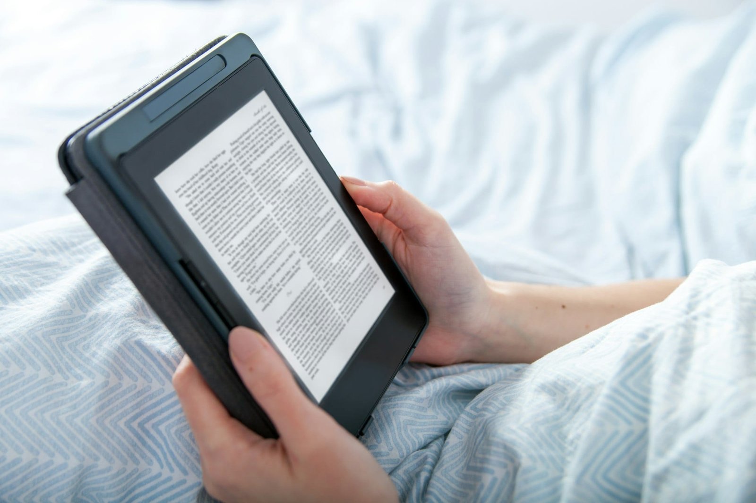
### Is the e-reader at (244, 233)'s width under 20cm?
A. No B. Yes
B

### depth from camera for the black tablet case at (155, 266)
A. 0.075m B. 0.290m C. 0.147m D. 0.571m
B

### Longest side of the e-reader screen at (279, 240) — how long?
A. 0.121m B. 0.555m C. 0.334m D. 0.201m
A

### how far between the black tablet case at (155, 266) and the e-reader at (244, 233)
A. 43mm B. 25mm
A

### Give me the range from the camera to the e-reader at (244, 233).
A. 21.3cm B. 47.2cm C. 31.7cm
C

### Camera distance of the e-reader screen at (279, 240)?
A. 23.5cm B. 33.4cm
B

